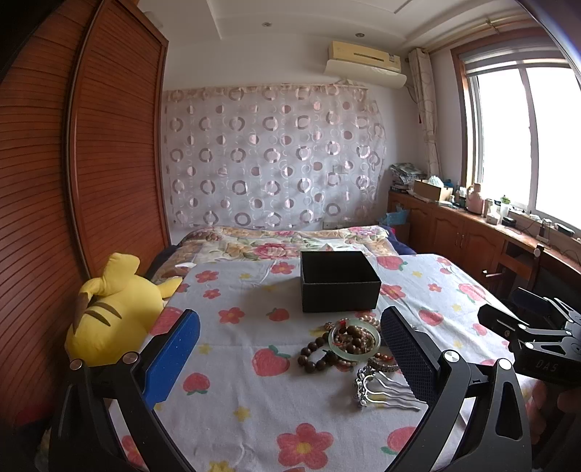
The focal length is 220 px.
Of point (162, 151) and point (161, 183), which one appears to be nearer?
point (161, 183)

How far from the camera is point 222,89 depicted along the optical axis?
1.723 meters

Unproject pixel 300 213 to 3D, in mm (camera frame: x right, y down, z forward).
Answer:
(107, -344, 2272)

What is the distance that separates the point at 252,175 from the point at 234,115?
64.5 centimetres

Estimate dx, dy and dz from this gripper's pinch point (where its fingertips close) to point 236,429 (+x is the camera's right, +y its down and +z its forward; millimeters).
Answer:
(-55, 152, 37)

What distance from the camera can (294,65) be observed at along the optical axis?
170.0 cm

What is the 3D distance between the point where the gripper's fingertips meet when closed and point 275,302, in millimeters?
261

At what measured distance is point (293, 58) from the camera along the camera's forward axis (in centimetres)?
166.4

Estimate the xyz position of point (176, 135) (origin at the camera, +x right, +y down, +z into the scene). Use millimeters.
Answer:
(-1134, -1111, 1822)

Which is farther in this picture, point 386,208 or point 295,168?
point 386,208

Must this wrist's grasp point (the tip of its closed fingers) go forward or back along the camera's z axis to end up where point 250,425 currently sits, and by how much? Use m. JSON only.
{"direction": "forward", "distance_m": 0.043}

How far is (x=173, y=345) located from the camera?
0.078 metres

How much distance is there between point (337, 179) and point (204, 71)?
1.820 meters

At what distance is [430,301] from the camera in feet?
1.192

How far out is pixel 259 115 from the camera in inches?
73.47

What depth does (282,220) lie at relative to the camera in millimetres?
2279

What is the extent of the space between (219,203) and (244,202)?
256 mm

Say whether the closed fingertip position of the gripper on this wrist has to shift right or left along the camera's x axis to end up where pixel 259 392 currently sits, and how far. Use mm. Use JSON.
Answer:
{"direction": "left", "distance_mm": 36}

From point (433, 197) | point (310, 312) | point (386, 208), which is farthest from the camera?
point (386, 208)

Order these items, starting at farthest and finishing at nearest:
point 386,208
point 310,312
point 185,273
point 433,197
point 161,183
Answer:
point 386,208 → point 433,197 → point 161,183 → point 185,273 → point 310,312

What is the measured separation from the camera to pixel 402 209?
2.014 metres

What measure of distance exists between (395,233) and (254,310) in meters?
1.883

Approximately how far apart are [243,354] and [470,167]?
2.298 metres

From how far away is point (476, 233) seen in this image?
113.1cm

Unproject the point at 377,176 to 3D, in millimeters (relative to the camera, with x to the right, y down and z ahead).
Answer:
(929, -750, 2178)

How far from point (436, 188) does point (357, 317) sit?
1770mm
